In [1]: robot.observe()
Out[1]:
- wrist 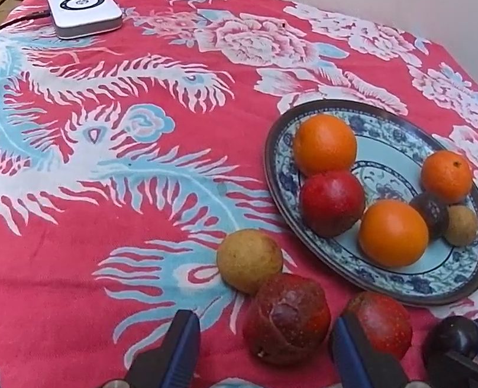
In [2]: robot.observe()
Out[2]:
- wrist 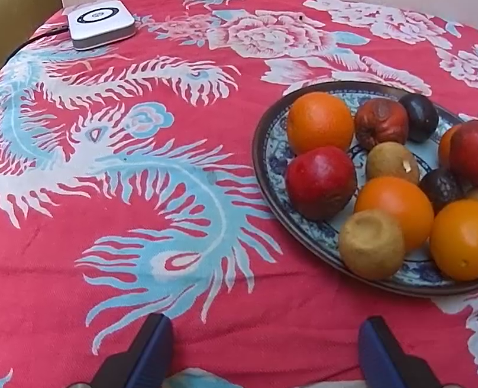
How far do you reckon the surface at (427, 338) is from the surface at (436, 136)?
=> Looks like 13.4 centimeters.
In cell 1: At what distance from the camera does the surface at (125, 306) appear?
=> The depth is 13.4 centimeters.
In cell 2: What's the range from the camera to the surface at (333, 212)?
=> 14.7 centimeters.
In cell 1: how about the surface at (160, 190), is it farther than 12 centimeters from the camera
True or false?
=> True
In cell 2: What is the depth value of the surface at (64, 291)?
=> I'd estimate 13.5 centimeters.
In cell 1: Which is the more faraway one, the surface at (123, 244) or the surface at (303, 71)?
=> The surface at (303, 71), by depth.
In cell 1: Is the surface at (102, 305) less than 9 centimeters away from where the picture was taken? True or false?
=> False
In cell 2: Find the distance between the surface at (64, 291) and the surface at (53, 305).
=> Close to 0.8 centimeters.
